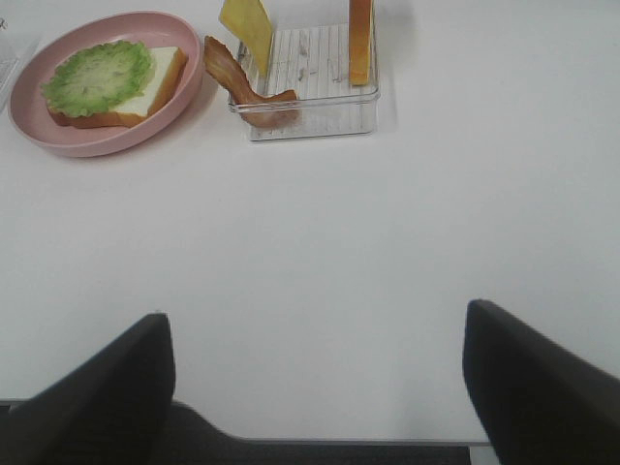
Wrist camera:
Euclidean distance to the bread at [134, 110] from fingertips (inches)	16
